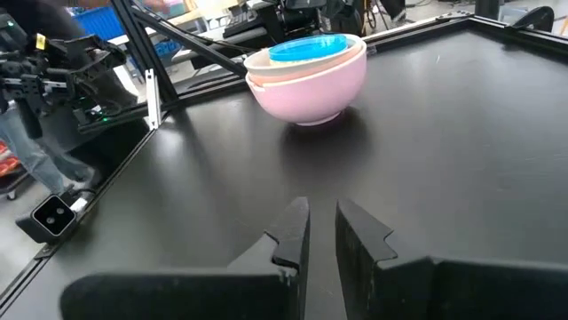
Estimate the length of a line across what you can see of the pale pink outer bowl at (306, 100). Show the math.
Physical size ≈ 15.5 cm
Edges: (261, 105), (365, 76)
Apparent size = √((365 - 261)² + (105 - 76)²) = 108 px
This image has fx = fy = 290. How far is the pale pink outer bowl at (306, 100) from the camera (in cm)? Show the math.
Depth = focal length · physical size / apparent size = 290 · 15.5 / 108 = 41.6 cm
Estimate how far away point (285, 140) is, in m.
0.444
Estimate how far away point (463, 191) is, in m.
0.268
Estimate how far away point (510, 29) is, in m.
0.509
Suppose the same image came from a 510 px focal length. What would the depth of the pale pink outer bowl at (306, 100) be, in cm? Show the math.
Depth = focal length · physical size / apparent size = 510 · 15.5 / 108 = 73.2 cm
